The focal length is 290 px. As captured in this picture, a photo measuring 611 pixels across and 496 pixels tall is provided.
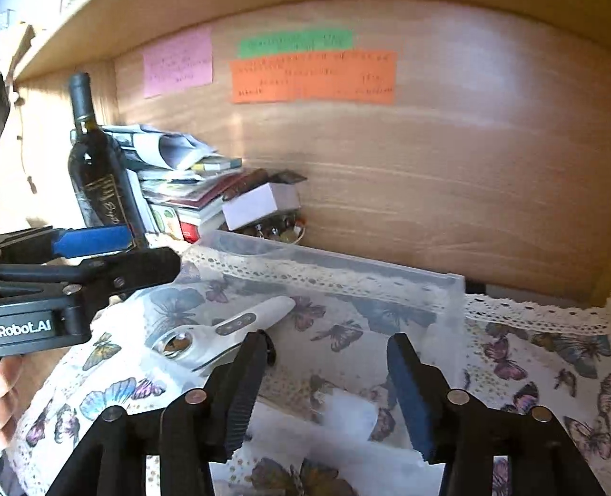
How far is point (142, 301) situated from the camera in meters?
0.309

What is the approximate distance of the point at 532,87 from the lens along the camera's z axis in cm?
20.6

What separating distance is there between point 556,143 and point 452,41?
0.520 feet

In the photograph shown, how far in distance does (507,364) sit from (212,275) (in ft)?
1.093

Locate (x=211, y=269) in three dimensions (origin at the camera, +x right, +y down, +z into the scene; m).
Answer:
(-0.111, 0.025, 0.337)

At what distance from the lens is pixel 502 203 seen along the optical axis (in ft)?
0.932

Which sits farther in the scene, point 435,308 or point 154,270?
point 435,308

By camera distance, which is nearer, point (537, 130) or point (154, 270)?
point (154, 270)

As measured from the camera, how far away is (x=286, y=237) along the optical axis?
342 mm

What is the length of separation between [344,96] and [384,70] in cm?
5.6

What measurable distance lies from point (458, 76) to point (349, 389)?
12.67 inches

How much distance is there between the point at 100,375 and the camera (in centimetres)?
22.1

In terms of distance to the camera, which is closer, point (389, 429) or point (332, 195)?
point (389, 429)

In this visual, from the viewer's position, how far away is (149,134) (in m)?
0.276

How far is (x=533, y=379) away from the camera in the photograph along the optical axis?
19.1cm

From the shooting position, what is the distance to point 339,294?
0.318m

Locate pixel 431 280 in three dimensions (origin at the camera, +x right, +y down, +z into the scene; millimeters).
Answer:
(105, 26, 229)

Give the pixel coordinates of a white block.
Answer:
(349, 418)
